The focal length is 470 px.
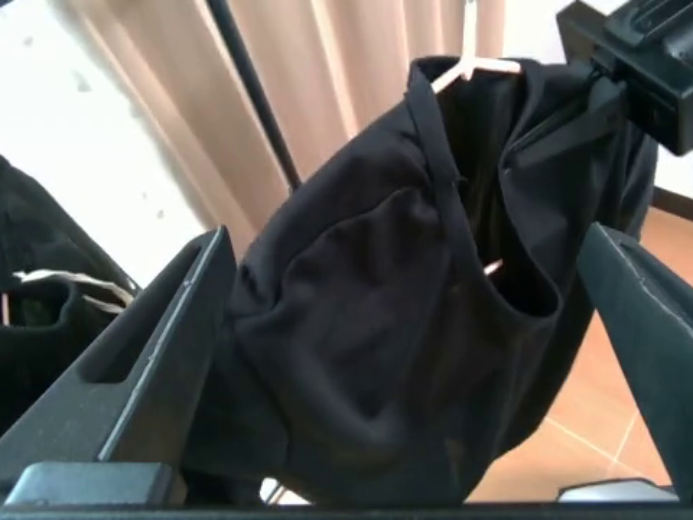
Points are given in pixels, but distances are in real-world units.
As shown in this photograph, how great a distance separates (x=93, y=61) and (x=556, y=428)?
4.082 feet

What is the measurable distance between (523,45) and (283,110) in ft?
2.880

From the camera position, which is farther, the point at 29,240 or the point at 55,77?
the point at 55,77

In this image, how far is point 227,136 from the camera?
81.4cm

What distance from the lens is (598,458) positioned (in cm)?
112.6

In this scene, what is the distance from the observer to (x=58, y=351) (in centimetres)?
38.2

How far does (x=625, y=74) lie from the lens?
281mm

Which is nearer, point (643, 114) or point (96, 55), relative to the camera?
point (643, 114)

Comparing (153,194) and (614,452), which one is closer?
(153,194)

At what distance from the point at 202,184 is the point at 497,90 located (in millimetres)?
610

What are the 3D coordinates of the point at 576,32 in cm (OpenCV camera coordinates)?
(15.6, -15.4, 30.8)

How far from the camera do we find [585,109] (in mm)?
292

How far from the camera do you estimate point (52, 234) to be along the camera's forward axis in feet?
1.720

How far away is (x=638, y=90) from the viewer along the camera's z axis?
27.5cm

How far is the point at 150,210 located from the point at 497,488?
39.82 inches

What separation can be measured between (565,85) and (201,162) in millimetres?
639

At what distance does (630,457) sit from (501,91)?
1182 millimetres

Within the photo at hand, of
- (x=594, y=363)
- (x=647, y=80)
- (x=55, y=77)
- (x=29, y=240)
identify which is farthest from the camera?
(x=594, y=363)

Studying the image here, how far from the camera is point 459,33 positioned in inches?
46.94

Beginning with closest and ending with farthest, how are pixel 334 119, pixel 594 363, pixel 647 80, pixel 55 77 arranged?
pixel 647 80
pixel 55 77
pixel 334 119
pixel 594 363

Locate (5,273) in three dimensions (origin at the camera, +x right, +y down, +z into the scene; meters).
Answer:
(-0.317, 0.013, 0.456)

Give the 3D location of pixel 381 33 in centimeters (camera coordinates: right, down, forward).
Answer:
(7.2, -45.8, 95.1)

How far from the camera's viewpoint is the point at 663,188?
141.2 cm
